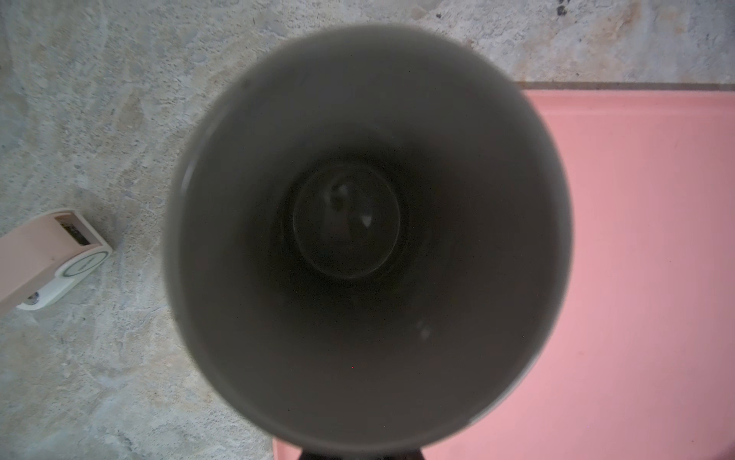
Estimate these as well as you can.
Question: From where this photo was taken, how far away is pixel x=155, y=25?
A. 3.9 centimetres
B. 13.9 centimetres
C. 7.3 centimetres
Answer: B

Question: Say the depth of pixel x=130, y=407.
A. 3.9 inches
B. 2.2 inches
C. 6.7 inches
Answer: C

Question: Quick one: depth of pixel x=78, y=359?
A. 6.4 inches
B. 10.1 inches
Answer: A

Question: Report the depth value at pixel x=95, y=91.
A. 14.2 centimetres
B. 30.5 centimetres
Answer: A

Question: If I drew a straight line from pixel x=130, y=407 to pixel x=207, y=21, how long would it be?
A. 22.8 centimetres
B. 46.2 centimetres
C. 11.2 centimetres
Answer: A

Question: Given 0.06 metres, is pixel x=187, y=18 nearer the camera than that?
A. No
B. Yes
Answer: A

